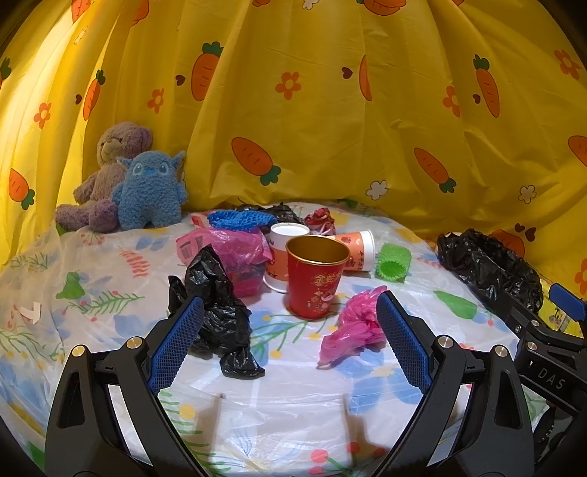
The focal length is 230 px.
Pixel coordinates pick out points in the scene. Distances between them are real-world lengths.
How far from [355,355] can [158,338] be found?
0.195 m

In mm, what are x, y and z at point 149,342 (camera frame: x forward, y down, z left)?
(67, 40, 54)

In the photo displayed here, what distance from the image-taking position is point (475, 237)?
42.0cm

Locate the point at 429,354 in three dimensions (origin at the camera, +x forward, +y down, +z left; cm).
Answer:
(6.2, 4.1, -4.8)

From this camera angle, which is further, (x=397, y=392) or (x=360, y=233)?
(x=360, y=233)

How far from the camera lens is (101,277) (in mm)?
266

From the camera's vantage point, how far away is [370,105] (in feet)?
1.528

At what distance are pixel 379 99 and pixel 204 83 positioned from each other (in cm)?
49.2

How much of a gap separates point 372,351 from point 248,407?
0.137 metres

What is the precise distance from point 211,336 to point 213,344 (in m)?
0.011

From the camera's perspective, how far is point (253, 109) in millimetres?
540

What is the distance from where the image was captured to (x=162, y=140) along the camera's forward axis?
20.49 inches

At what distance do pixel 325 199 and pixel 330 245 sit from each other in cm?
38.1

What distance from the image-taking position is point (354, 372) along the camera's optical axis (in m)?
0.185

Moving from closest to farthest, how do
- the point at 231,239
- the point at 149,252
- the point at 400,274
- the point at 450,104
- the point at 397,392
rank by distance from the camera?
the point at 397,392
the point at 231,239
the point at 400,274
the point at 149,252
the point at 450,104

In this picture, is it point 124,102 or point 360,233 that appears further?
point 124,102

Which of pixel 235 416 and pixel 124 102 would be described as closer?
pixel 235 416

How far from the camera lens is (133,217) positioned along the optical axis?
43.5 cm

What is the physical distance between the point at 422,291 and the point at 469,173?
430mm

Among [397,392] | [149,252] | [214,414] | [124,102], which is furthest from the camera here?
[124,102]

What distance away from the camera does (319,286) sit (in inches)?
9.28

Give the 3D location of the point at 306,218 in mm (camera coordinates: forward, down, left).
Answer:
(441, -39, -25)

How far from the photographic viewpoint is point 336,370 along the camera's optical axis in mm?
187
